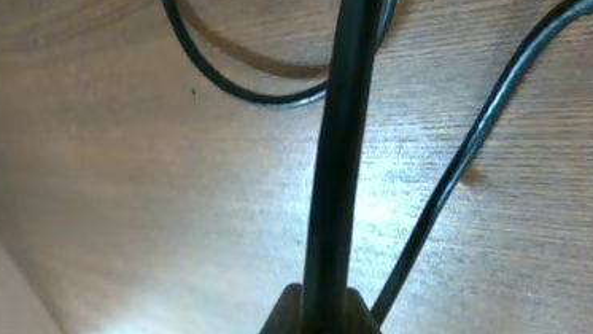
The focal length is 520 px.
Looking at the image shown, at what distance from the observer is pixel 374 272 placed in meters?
0.239

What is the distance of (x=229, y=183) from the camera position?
0.275m

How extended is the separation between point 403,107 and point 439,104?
0.014 meters

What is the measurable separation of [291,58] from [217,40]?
0.040 metres

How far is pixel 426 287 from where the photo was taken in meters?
0.222

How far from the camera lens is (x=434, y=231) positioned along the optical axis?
0.201 meters

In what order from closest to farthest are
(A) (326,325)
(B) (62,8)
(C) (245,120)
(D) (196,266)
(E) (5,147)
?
(A) (326,325) < (C) (245,120) < (B) (62,8) < (D) (196,266) < (E) (5,147)

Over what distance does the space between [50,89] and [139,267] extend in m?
0.157

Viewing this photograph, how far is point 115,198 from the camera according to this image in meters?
0.381

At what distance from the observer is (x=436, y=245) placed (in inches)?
8.08

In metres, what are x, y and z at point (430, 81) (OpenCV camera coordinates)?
(0.044, -0.028, 0.166)

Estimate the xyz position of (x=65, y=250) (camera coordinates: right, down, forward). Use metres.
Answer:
(-0.225, 0.081, 0.529)

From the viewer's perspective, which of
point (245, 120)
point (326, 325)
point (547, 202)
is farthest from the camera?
point (245, 120)

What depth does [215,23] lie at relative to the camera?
0.215 m

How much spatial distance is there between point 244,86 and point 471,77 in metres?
0.105

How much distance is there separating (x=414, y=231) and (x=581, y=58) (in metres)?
0.095

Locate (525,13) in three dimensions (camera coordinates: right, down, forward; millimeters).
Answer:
(63, -42, 135)

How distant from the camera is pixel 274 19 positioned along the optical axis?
193mm

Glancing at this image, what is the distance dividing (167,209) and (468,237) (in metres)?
0.205

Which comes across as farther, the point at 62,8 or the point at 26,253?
the point at 26,253

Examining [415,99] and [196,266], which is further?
[196,266]

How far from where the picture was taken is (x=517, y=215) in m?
0.173

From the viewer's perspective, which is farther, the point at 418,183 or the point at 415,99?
the point at 418,183
